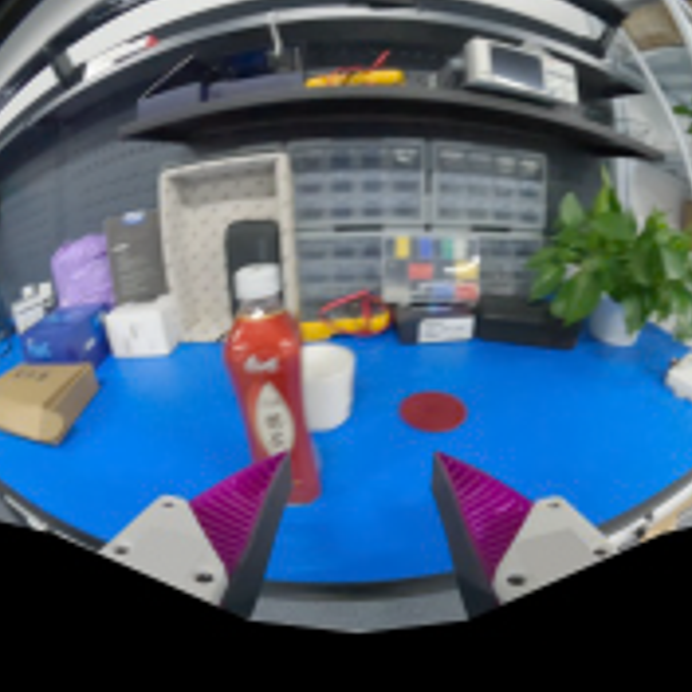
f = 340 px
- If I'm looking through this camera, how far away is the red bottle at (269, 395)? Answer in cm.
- 25.1 centimetres
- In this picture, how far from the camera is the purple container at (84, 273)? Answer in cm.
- 60.4 centimetres
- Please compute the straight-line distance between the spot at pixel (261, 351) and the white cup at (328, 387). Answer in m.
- 0.158 metres
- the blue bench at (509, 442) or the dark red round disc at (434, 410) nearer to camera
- the blue bench
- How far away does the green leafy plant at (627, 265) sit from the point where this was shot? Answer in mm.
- 475 millimetres
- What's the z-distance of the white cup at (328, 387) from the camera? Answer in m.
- 0.383 metres
